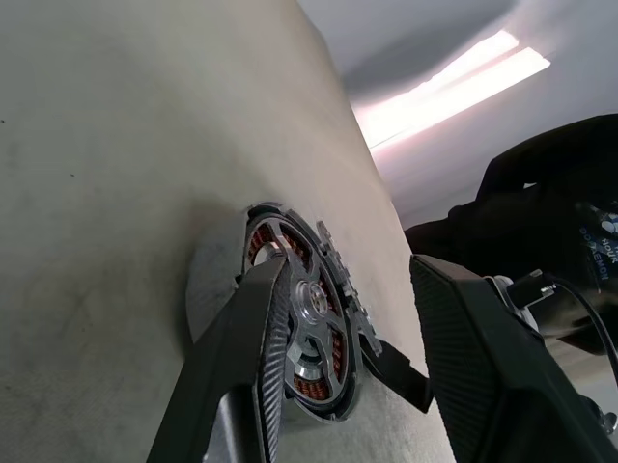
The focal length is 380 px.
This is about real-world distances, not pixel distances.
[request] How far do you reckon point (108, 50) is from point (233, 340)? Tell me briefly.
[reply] My estimate is 15.5 centimeters.
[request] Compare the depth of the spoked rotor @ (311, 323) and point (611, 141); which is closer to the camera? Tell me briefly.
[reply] I'd say the spoked rotor @ (311, 323).
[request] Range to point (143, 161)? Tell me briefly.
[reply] Depth: 15.0 centimeters.
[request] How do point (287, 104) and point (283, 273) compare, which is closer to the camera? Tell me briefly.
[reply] The closer one is point (283, 273).
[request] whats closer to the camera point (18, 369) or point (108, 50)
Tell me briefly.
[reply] Point (18, 369), by the look of it.
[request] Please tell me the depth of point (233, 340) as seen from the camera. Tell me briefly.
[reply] It's roughly 6.8 centimeters from the lens.
